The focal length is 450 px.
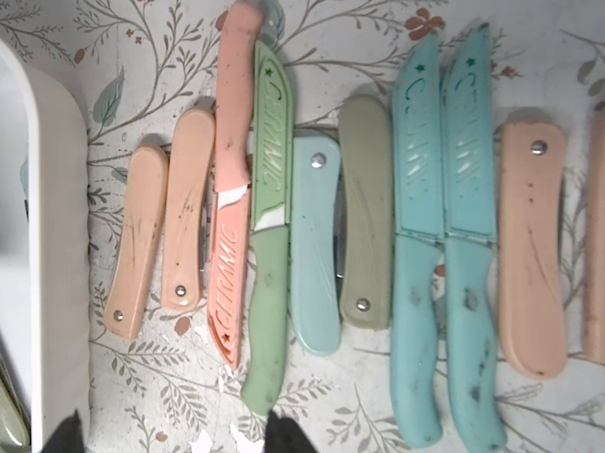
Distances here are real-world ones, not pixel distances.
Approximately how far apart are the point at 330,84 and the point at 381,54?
2.5 centimetres

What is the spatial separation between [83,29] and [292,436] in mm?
228

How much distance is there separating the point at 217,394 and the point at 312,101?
0.149m

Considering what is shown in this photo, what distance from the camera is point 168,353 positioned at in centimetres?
24.3

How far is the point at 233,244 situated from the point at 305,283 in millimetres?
38

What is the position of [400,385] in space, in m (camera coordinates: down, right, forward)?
(0.066, 0.040, 0.228)

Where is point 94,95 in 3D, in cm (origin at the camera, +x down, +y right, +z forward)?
(-6.9, -11.5, 23.0)

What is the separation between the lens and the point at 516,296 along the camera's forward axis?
0.220 meters

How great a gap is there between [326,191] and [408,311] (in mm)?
60

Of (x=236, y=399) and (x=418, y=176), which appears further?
(x=236, y=399)

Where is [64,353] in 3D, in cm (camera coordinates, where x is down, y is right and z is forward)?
(5.9, -11.5, 20.5)

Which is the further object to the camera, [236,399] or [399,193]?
[236,399]

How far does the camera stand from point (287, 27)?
22.2cm

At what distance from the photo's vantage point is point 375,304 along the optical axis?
0.225 meters

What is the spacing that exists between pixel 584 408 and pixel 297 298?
12.2cm

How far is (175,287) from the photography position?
229 mm

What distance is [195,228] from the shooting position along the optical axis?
0.739ft

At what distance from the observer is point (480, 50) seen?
0.705ft

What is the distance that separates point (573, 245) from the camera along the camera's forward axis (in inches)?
8.93

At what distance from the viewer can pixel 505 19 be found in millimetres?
217

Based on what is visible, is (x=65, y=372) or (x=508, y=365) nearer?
(x=65, y=372)
